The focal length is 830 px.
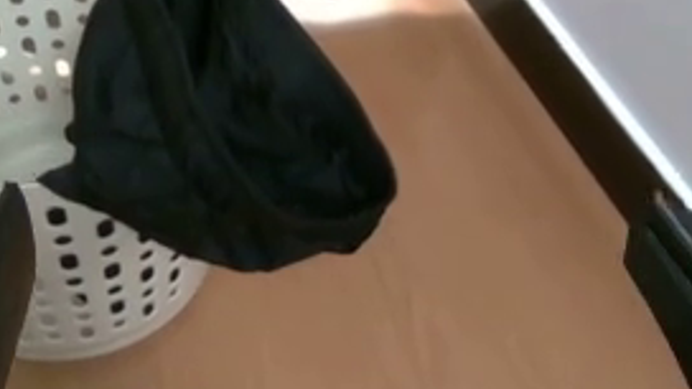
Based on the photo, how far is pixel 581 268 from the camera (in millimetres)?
995

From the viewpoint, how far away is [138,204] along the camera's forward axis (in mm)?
562

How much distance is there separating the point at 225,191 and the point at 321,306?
15.52 inches

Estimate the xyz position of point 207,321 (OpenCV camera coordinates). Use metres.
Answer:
(-0.151, 0.138, 0.878)

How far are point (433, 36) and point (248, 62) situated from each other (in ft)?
2.408

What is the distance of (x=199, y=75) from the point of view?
561mm

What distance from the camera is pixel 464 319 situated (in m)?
0.924

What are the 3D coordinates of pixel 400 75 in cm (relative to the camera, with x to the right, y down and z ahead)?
(7.3, -16.6, 119.6)

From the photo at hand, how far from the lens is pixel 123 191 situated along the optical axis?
55.6 cm

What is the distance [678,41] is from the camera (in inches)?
37.05

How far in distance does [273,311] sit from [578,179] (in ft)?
1.473

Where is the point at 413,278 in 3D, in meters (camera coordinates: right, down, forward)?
(0.074, 0.097, 0.952)

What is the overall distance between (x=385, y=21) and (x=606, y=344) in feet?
1.959

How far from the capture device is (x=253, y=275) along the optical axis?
0.925m

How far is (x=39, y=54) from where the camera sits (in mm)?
920

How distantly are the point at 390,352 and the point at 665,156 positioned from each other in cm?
39.5

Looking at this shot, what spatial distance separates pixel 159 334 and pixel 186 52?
397 mm

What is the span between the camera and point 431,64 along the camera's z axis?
3.994ft
